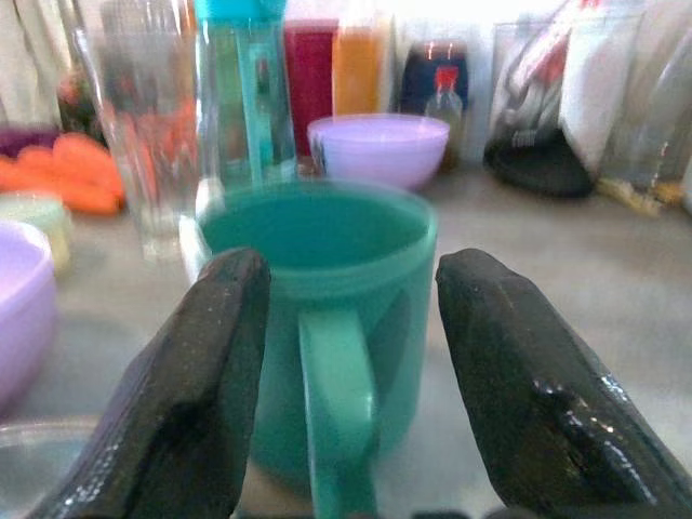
nearer item, the point at (80,26) vs the point at (173,149): the point at (173,149)
lens-to-point at (622,62) distance: 0.42 metres
the point at (426,32) range from camera: 0.50 metres
farther from camera (the point at (342,410) vs the point at (54,376)): the point at (54,376)
lens-to-point at (258,349) distance: 0.09 metres
Euclidean the point at (54,376)–the point at (173,149): 0.16 metres
distance from the point at (80,26) to the point at (258,349): 0.90 metres
